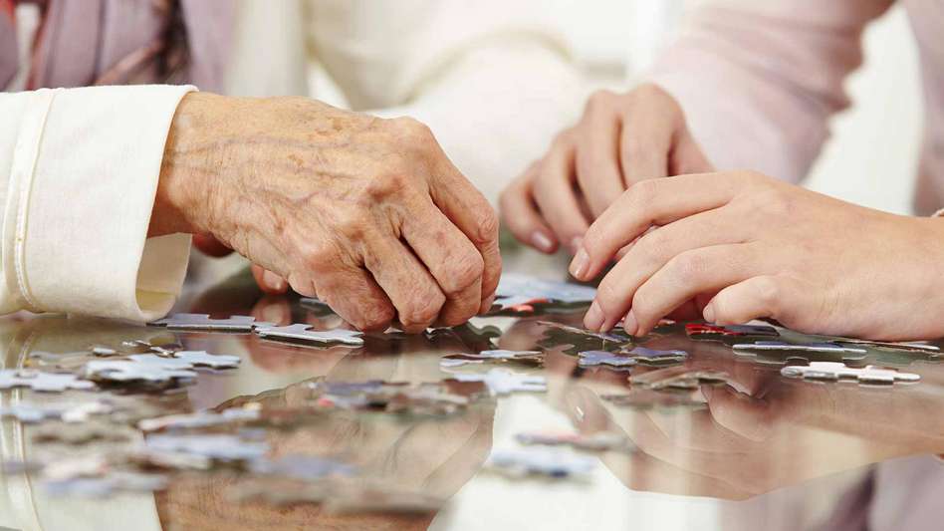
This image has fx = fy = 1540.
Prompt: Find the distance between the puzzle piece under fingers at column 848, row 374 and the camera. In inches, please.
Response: about 20.0 in

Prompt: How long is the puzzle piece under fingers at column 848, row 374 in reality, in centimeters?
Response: about 4.6 cm

